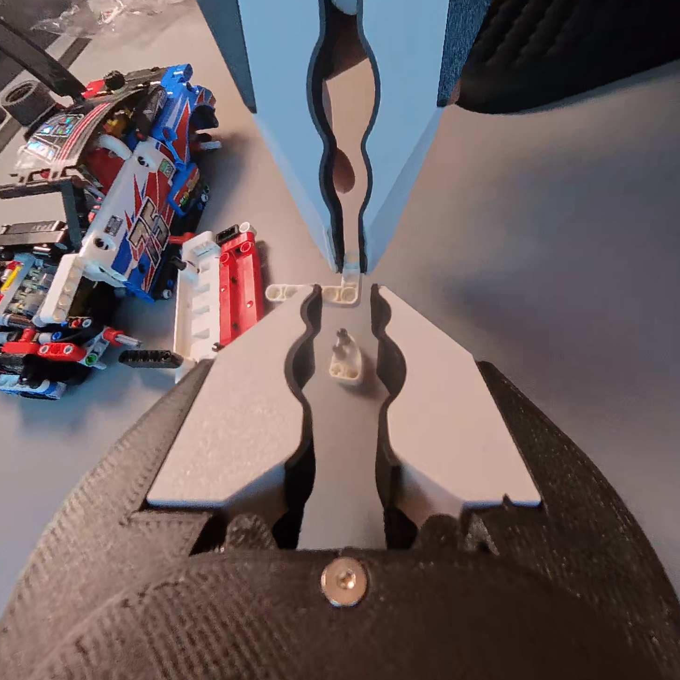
(1) how far away is the surface at column 507, row 328 from the part-built car at column 102, row 244
Solution: 8.7 inches
(2) Which is the closer of the two, the grey bench at column 578, row 312 or the part-built car at column 102, row 244?
Solution: the grey bench
(3) What's the distance from my viewpoint to the surface at column 507, row 328?
Solution: 6.9 inches
(4) What's the spatial distance between the surface at column 8, row 166 and the grey bench at column 578, row 312?
Solution: 19.4 inches
